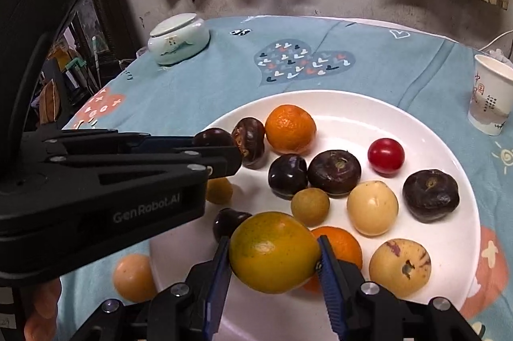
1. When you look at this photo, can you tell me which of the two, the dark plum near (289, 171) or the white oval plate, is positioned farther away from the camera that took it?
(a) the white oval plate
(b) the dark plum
b
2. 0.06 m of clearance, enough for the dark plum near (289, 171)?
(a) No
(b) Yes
b
